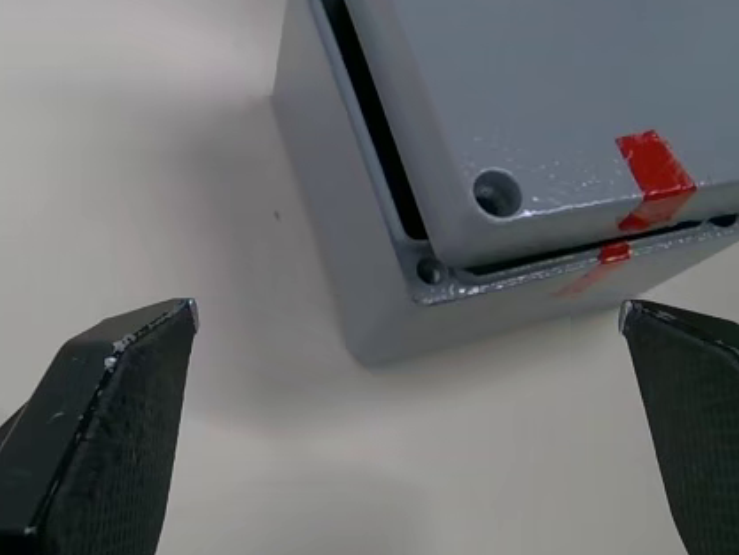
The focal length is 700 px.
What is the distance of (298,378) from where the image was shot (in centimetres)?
13.8

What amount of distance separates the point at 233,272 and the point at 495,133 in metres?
0.063

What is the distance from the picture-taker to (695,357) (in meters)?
0.084

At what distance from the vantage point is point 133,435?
73 millimetres

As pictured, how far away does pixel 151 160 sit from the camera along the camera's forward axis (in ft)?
0.481

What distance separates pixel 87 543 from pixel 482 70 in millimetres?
85

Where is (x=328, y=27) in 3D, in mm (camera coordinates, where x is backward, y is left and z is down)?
(-123, 7, -44)

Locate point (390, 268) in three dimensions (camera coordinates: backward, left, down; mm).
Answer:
(-114, -3, -2)

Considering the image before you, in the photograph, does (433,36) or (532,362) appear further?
(532,362)

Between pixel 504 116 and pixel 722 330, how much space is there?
44 mm

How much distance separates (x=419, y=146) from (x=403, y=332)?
33mm

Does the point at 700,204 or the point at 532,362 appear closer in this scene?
the point at 700,204

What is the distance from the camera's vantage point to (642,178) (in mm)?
109

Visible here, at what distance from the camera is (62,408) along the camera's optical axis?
0.065 metres

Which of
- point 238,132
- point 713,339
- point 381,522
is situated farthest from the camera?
point 238,132

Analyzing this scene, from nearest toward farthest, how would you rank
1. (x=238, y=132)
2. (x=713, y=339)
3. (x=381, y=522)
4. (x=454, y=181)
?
(x=713, y=339)
(x=454, y=181)
(x=381, y=522)
(x=238, y=132)

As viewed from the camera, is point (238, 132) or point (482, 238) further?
point (238, 132)

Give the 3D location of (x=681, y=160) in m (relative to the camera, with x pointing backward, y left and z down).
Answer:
(-0.112, -0.050, -0.019)

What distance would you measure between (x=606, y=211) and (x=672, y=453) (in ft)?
0.122

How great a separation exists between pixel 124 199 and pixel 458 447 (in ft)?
0.277

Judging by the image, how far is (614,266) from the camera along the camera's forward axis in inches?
4.87

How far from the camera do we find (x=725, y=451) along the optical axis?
3.00 inches

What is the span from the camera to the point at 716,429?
7.8 cm
